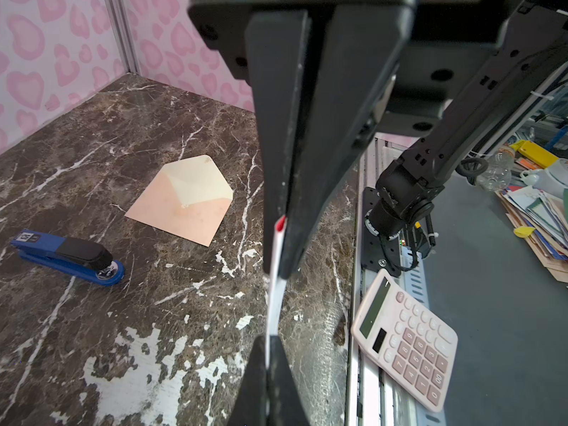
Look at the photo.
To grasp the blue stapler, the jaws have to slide left.
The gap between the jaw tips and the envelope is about 396mm.
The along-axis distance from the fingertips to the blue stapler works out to 199mm.
